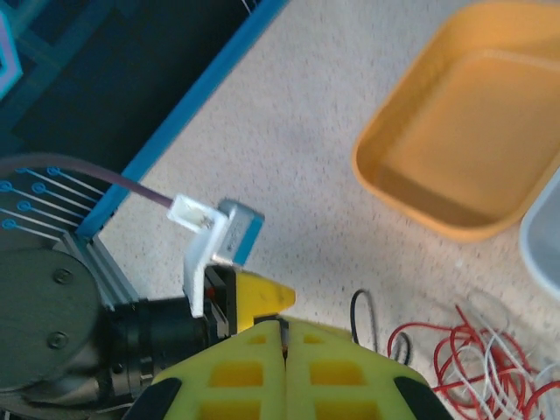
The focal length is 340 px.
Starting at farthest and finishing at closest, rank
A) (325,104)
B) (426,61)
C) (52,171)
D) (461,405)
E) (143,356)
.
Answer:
(52,171) → (325,104) → (426,61) → (461,405) → (143,356)

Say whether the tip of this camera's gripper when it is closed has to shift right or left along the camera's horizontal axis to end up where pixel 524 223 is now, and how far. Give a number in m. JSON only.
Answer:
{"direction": "right", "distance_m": 0.188}

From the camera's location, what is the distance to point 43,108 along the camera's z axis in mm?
481

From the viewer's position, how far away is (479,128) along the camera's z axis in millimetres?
368

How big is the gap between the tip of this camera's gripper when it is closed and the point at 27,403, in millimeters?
121

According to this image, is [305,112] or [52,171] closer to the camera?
[305,112]

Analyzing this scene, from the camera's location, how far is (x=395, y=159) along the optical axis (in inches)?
15.44

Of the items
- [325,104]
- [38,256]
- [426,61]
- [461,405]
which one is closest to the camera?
[38,256]

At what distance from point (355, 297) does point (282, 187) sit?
0.559 feet

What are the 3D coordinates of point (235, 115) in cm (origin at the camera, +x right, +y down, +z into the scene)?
(-7.1, -15.2, 53.4)

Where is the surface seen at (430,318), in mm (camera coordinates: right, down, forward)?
(142, 100, 324)

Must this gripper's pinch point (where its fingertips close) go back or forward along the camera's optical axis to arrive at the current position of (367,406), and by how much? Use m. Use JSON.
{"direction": "back", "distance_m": 0.035}

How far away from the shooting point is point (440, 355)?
0.309 meters

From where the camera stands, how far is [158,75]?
57.3 centimetres

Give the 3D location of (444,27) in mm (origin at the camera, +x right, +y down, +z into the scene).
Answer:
(172, -197, 359)

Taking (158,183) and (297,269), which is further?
(158,183)

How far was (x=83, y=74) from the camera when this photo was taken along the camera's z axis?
49.4cm

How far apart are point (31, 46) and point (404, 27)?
1.617 ft

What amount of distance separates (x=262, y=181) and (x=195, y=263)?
260mm

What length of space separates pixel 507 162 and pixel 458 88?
10.8 centimetres

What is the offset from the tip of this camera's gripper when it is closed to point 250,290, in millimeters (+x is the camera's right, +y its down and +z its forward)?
(-29, 34, 212)

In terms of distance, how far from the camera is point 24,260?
0.144m

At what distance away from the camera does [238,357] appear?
0.234 ft

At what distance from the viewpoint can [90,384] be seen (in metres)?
0.169

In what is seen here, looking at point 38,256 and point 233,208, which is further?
point 233,208

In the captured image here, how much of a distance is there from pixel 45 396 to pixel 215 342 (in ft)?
0.304

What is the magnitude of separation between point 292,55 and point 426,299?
0.405 m
